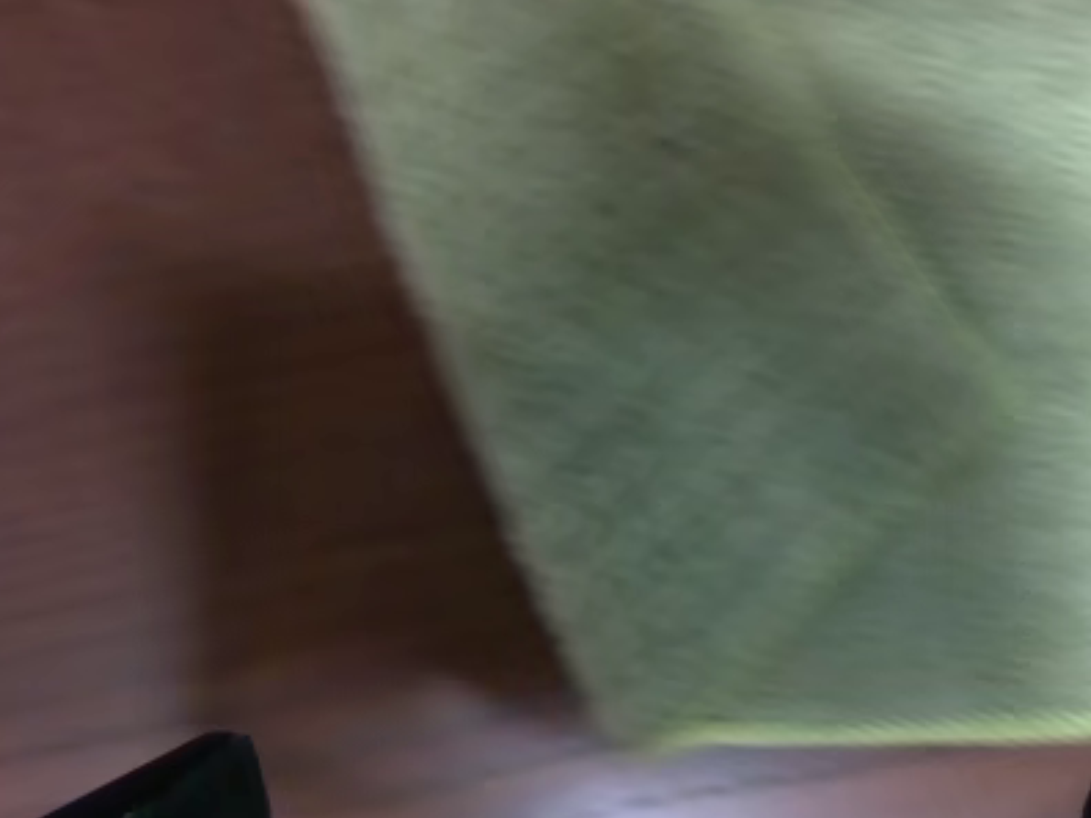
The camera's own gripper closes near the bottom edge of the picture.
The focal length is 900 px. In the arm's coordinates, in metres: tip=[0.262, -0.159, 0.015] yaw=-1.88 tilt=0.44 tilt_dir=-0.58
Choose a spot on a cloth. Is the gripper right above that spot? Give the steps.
Cloth: pixel (976, 290)
Spot straight below the gripper: (636, 712)
Error right in the image ≈ 0.047 m
Error up in the image ≈ 0.058 m
Image right, in the arm's axes = (cos(yaw), sin(yaw)) = (cos(-1.88), sin(-1.88)) = (-0.304, -0.953)
Image up, in the arm's axes = (-sin(yaw), cos(yaw)) = (0.953, -0.304)
Move = error right · image right + error up · image up = 0.047 · (-0.304, -0.953) + 0.058 · (0.953, -0.304) = (0.041, -0.062) m
Goal = tip + move = (0.262, -0.159) + (0.041, -0.062) = (0.303, -0.221) m
Length of the move = √(0.041² + (-0.062)²) = 0.074 m
Lined up (within 0.02 m)? 0.074 ≥ 0.02, so no
